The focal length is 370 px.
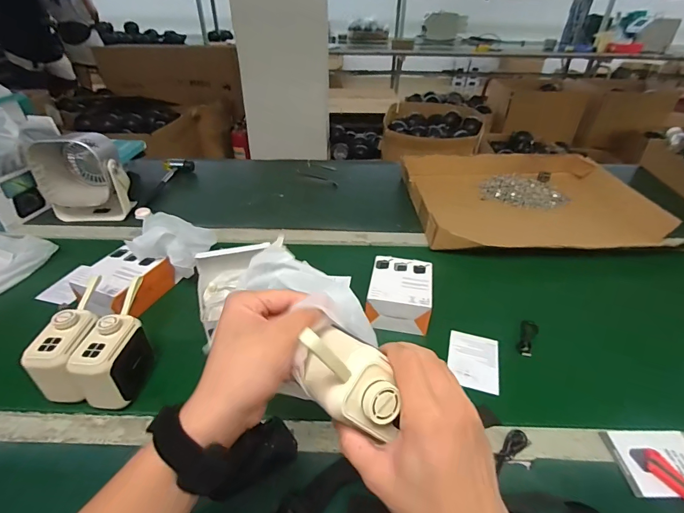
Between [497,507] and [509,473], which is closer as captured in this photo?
[497,507]

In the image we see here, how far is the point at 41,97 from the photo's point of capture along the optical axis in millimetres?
1968

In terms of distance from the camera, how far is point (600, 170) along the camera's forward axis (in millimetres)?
1025

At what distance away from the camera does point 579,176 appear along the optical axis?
41.03 inches

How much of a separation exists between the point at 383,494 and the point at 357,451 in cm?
3.1

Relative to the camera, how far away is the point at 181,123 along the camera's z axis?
86.92 inches

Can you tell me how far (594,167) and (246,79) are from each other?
2054 mm

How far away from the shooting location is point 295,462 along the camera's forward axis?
0.393m

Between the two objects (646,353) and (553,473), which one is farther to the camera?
(646,353)

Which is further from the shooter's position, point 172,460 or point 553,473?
point 553,473

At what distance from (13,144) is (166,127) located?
4.783 ft

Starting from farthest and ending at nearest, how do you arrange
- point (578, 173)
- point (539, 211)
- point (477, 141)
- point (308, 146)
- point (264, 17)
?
point (308, 146)
point (264, 17)
point (477, 141)
point (578, 173)
point (539, 211)

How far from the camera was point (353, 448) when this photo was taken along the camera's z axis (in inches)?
9.98

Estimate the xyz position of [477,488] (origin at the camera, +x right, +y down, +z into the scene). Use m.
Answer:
(0.084, 0.144, 0.229)

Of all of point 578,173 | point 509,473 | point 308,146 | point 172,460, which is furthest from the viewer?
point 308,146

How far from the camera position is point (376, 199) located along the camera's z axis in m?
1.061

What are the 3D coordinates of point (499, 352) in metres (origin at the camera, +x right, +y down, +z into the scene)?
(0.240, 0.146, 0.560)

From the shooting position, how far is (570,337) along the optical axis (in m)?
0.589

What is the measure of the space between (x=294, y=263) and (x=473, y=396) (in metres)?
0.329

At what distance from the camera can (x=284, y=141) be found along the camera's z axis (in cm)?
252.8

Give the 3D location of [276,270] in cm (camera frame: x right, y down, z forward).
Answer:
(-6.1, 1.3, 33.9)

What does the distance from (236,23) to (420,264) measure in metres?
2.183

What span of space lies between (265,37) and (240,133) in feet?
2.031
